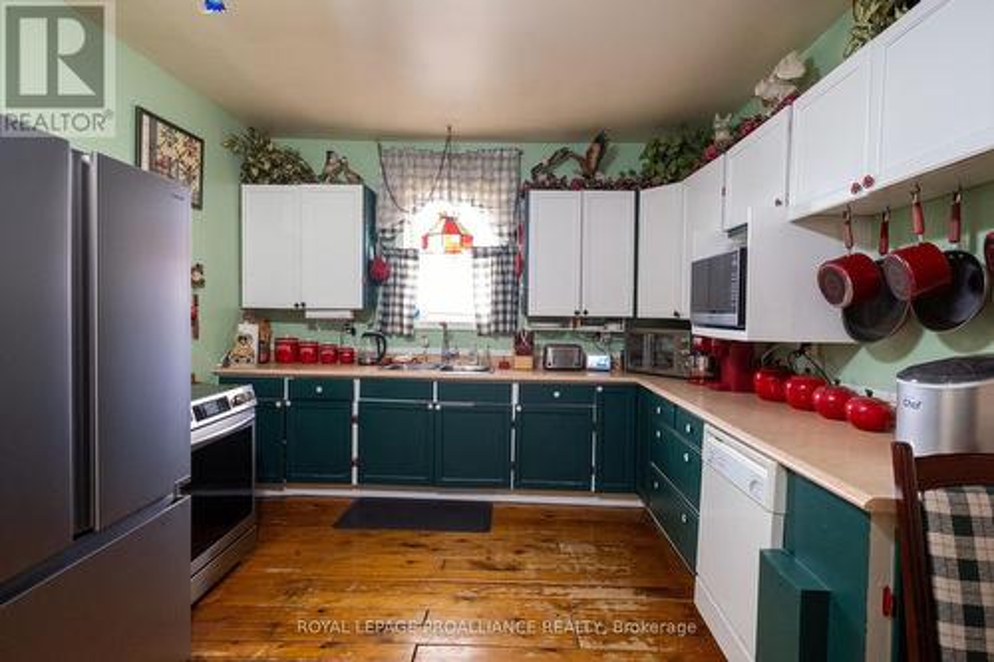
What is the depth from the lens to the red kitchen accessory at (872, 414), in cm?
178.4
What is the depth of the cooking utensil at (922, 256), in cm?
157.0
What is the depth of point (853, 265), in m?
1.884
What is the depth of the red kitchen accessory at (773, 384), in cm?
241.0
